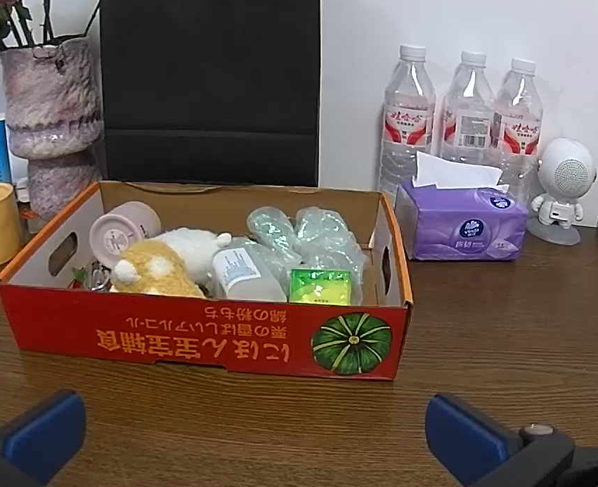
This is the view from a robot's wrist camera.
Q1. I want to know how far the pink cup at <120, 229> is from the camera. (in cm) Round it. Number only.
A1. 46

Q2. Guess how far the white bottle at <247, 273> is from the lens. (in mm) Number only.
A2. 407

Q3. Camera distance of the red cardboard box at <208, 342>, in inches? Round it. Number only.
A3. 15

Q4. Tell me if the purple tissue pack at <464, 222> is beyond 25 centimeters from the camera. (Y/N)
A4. Y.

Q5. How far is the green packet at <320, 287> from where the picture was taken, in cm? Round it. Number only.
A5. 42

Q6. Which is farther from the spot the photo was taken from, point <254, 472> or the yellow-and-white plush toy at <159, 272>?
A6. yellow-and-white plush toy at <159, 272>

